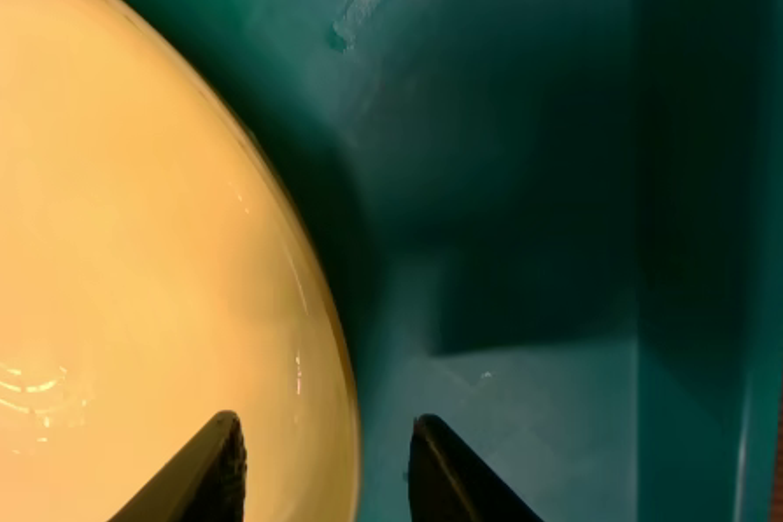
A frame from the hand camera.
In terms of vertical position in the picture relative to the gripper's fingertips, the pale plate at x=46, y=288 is further up.
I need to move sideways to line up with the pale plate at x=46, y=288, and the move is 6 cm left.
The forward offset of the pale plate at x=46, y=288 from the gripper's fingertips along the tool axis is 4 cm.
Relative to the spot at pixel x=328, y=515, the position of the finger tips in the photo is higher.
